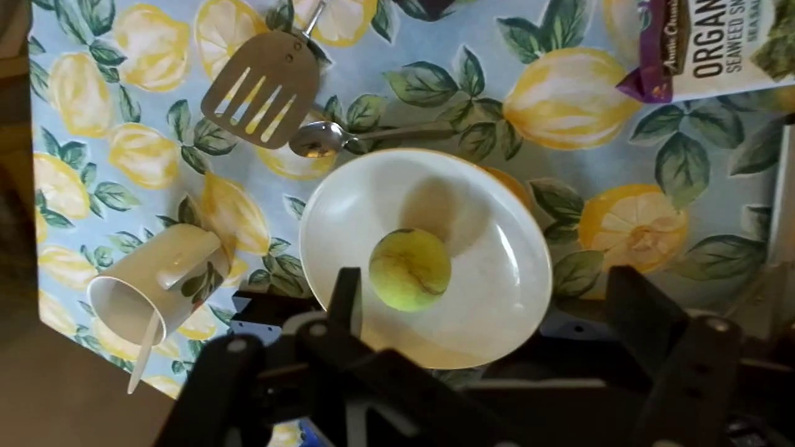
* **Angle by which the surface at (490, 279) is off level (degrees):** 17
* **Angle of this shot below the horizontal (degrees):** 57
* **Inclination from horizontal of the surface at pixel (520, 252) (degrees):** 39
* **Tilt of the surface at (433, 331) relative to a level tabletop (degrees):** 33
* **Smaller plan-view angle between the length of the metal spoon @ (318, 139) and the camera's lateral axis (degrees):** 2
